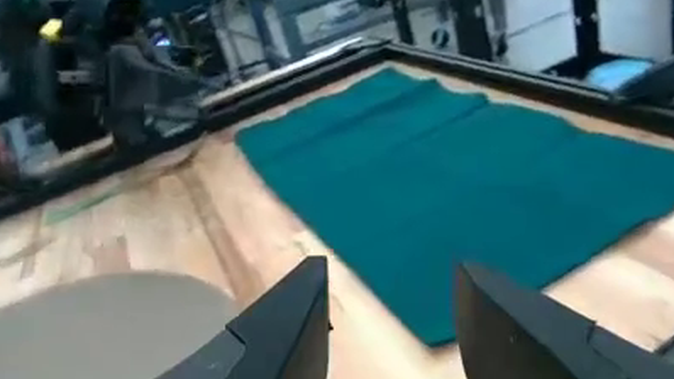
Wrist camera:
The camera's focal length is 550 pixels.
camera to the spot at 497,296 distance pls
8.5 cm
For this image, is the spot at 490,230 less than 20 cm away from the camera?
no
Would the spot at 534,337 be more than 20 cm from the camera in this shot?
no
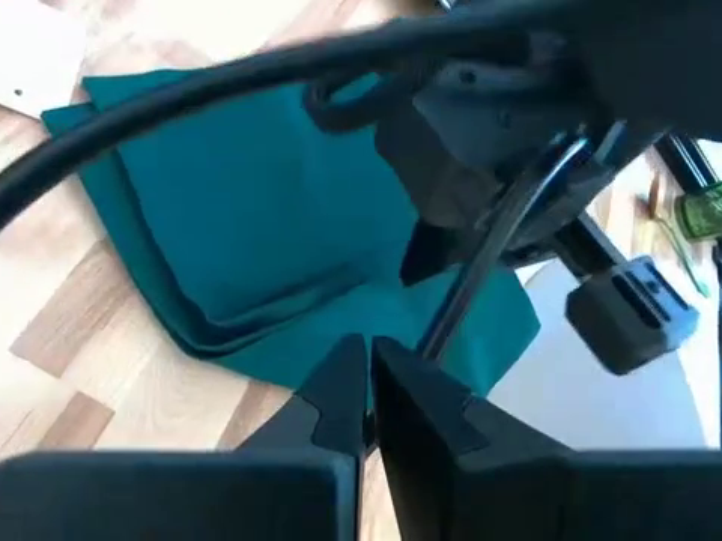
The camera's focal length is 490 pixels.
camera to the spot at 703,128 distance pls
10.8 cm
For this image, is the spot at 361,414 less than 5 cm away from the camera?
no
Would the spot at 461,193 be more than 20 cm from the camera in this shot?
no
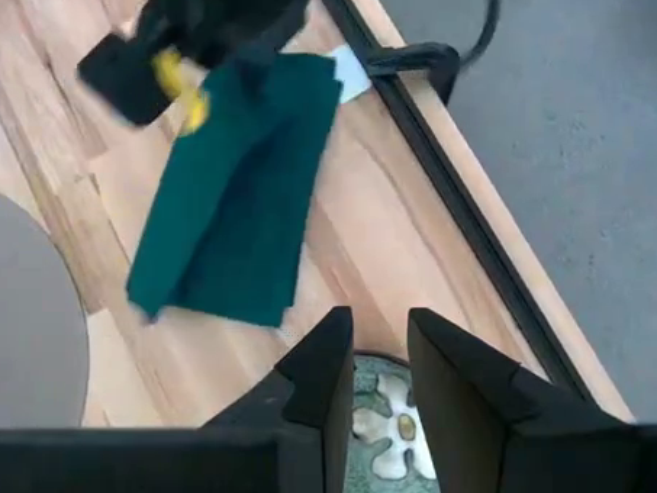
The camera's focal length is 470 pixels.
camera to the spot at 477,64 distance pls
125.3 cm
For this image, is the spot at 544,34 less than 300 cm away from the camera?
yes
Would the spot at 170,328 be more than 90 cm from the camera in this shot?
no
